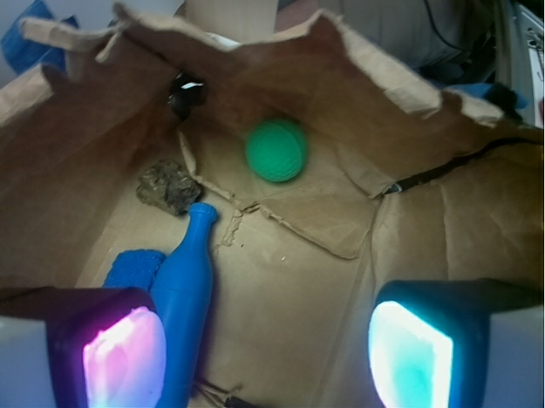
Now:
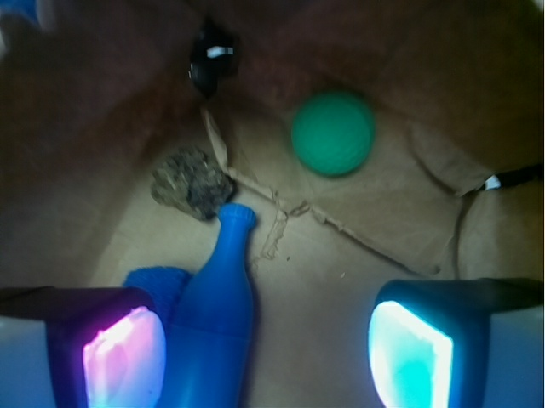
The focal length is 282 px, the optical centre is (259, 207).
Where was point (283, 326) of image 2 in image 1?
[237, 296]
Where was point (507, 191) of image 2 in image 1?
[405, 194]
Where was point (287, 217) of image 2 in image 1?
[242, 214]
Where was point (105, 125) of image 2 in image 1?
[102, 141]
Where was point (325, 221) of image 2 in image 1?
[269, 216]
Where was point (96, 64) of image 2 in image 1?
[102, 101]
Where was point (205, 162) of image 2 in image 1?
[179, 171]
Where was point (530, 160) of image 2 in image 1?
[415, 170]
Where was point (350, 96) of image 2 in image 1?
[288, 123]
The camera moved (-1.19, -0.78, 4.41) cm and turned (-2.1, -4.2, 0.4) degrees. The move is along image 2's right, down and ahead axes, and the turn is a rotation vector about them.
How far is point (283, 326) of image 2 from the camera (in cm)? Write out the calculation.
In image 1: (237, 296)
Lens distortion: small
With the camera's turn undone = (237, 296) rotated by (2.1, 4.2, -0.4) degrees = (258, 285)
Parallax in y = 285 - 326 = -41 px
Pixels from centre = 285 - 207 = 78 px
Depth = (focal length * move down - pixels from centre * move ahead) / parallax = (282 * (-0.78) - 78 * 4.41) / (-41) = (-219.96 - 343.98) / (-41) = -563.94 / (-41) = 13.8 cm
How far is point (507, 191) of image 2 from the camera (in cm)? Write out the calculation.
In image 1: (405, 194)
Lens distortion: too large to triangulate
Estimated depth ≈ 12.1 cm
